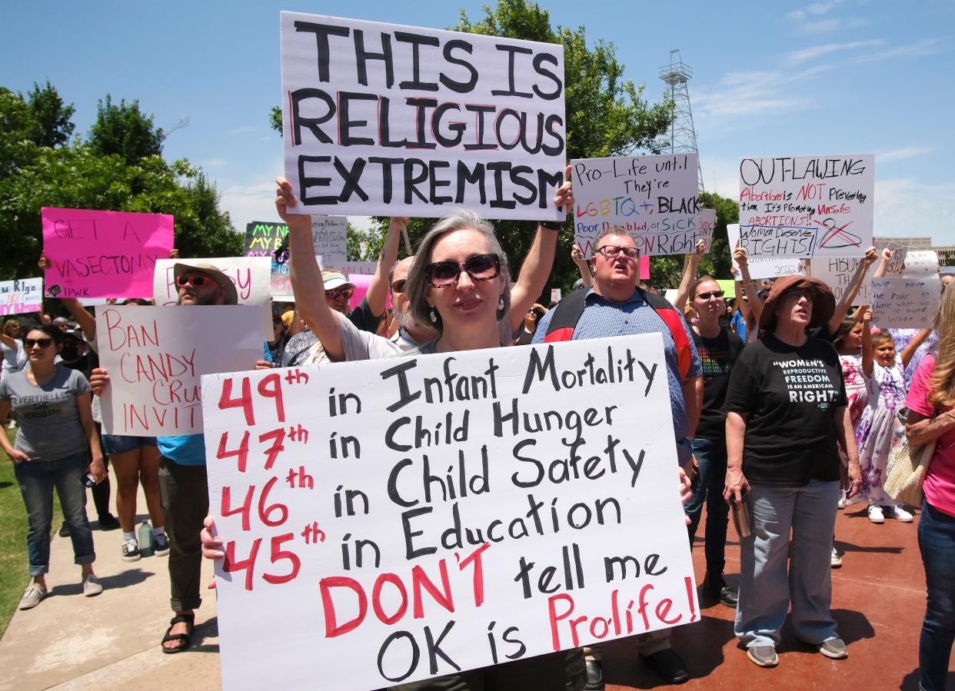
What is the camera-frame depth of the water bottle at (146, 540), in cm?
603.9
